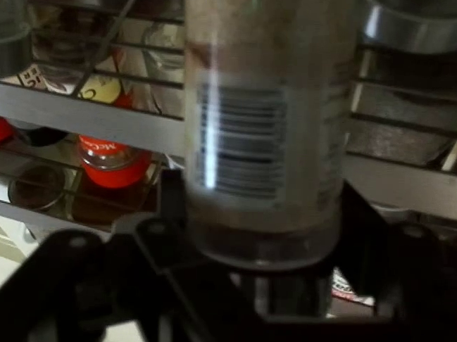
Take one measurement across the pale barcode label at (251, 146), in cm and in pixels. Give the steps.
Real size ≈ 2.1 cm
Edges: (197, 144), (284, 148)
Size in the image = sqrt((284 - 197)^2 + (148 - 144)^2) = 87 px
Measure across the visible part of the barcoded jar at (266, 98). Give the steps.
Real size ≈ 3.8 cm
Edges: (185, 98), (348, 98)
Size in the image = 348 - 185 = 163 px
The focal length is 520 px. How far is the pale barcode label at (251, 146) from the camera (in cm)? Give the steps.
Depth = focal length * real size / size in the image = 520 * 2.1 / 87 = 12.6 cm
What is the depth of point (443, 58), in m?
0.203
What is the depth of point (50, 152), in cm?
36.5
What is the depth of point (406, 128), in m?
0.181
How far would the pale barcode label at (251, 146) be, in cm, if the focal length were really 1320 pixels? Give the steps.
Depth = focal length * real size / size in the image = 1320 * 2.1 / 87 = 31.9 cm
